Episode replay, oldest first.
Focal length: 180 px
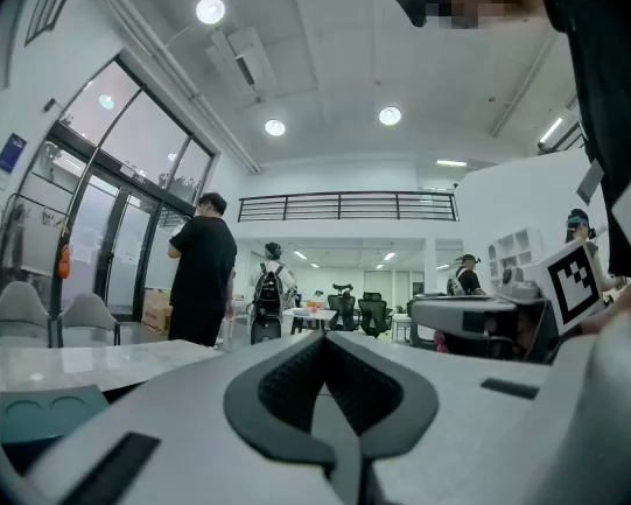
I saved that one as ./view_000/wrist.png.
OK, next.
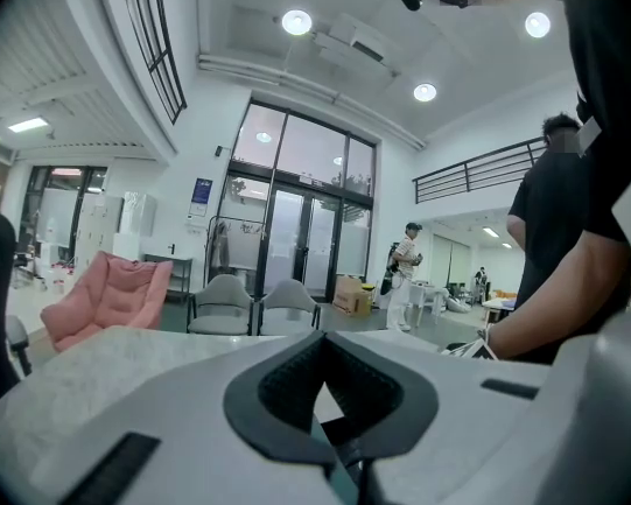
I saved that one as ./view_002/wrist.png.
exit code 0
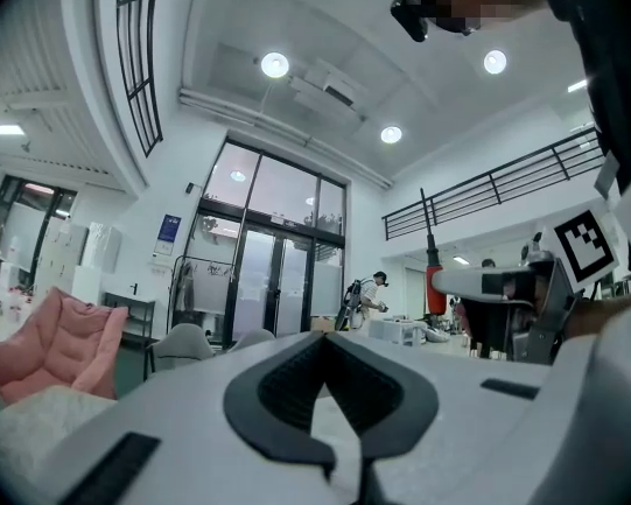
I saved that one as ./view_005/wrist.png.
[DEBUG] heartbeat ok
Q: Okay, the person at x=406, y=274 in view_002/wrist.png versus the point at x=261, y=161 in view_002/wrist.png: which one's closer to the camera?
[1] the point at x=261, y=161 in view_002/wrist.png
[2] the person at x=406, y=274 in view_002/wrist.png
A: 2
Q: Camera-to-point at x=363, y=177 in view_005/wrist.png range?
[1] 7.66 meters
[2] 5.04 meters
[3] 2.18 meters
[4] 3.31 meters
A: 2
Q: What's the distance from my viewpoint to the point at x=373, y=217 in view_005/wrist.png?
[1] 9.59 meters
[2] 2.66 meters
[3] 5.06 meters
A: 3
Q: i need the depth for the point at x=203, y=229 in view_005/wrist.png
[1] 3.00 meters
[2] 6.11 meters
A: 1
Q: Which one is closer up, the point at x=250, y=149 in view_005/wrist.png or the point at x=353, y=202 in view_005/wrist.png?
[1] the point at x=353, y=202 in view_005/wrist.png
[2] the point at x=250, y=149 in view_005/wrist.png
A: 2
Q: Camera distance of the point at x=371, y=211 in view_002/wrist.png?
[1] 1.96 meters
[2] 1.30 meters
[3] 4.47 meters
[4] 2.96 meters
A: 3
